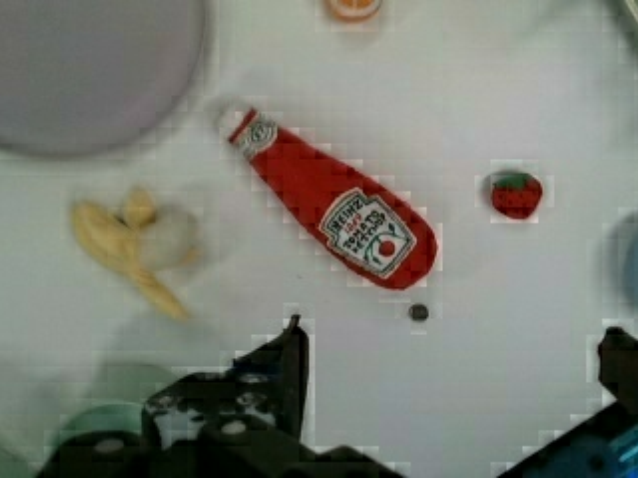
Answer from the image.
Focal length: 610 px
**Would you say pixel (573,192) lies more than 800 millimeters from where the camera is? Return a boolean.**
False

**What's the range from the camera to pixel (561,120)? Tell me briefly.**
Depth: 505 millimeters.

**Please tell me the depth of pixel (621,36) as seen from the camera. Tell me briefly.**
About 491 millimeters from the camera.

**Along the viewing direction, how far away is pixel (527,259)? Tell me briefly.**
512 millimeters from the camera.

